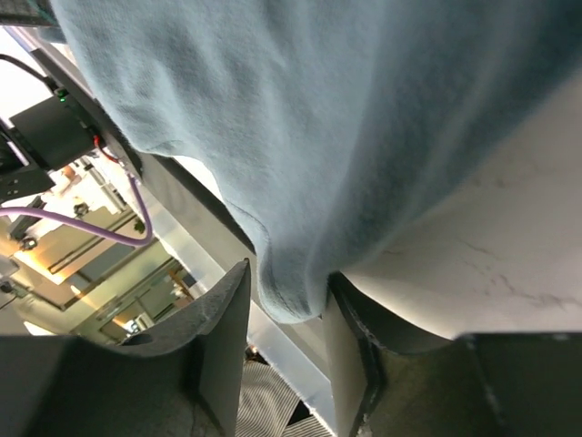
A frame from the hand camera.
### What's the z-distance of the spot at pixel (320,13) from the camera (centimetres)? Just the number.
6.0

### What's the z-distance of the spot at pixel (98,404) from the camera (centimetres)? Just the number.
3.8

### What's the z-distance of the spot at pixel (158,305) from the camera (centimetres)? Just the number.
409.5

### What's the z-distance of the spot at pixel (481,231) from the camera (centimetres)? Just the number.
7.2

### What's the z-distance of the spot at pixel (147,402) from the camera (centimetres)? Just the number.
5.0

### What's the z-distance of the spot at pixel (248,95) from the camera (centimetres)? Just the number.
8.8

